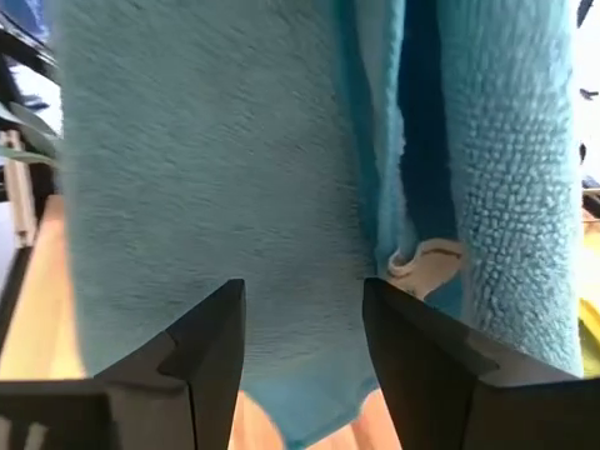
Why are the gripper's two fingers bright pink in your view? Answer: They aren't pink; they're black.
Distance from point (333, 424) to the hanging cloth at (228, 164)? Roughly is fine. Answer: about 95 millimetres
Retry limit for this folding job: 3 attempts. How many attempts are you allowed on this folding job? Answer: 3 attempts
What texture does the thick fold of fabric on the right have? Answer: Nubby, like looped terry cloth
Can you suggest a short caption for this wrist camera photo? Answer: Fabric hanging before a robot gripper
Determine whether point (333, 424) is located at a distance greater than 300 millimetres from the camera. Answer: nope
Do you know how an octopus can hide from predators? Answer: An octopus can change its skin's colour and texture to blend in with its surroundings.
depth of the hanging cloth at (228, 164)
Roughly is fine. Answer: about 118 millimetres
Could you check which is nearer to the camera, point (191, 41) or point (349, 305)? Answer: point (191, 41)
